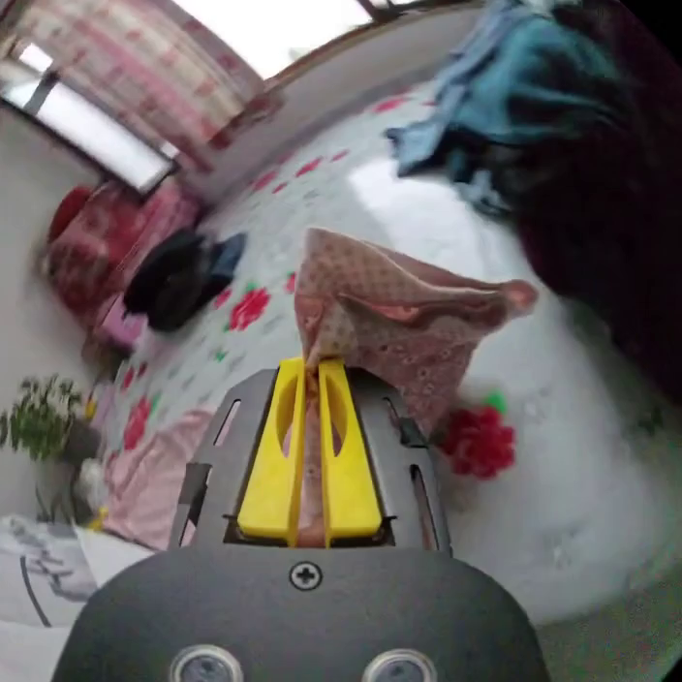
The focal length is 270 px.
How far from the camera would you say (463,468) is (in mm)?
269

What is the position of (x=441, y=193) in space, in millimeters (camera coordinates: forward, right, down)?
(536, 226, -320)

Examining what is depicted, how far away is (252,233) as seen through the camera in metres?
0.971

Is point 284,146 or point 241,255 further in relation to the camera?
point 284,146

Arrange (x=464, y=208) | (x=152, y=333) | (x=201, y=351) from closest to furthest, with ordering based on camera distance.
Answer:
(x=464, y=208)
(x=201, y=351)
(x=152, y=333)

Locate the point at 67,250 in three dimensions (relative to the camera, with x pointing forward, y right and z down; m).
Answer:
(0.931, -1.436, -0.548)

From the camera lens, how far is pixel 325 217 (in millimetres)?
732

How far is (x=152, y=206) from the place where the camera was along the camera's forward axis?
4.379 ft

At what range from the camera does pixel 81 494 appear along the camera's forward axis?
0.688m

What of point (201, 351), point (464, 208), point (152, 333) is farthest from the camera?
point (152, 333)

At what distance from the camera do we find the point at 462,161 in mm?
467

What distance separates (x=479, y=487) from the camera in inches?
9.84

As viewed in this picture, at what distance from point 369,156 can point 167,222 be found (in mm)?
1309

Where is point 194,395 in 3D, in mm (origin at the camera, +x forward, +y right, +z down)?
(613, -373, 137)

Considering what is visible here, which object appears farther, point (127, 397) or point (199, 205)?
point (199, 205)

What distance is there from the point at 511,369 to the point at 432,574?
32.0 centimetres

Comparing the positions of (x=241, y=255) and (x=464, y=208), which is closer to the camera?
(x=464, y=208)

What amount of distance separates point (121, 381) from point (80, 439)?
14.48 inches

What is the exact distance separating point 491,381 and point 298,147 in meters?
1.635

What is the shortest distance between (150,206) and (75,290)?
69.8 cm

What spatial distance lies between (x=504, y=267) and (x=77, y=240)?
70.00 inches

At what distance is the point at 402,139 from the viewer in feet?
2.296

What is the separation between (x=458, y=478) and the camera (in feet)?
0.872
